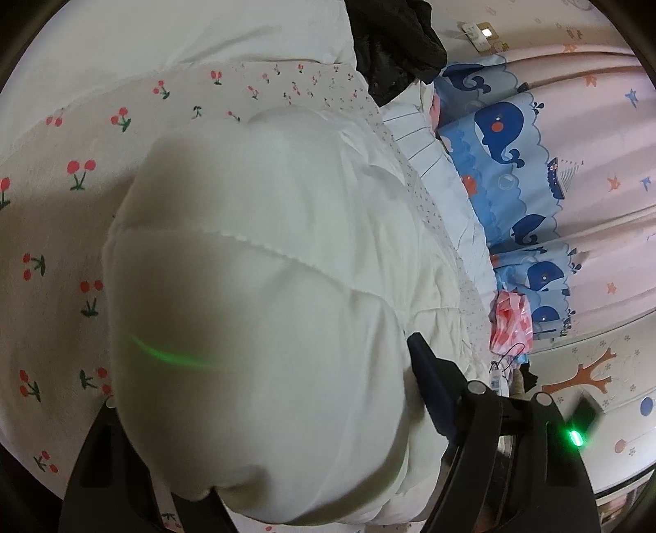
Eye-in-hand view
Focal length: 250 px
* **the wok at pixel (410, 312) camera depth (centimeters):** No wok visible
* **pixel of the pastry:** No pastry in this image
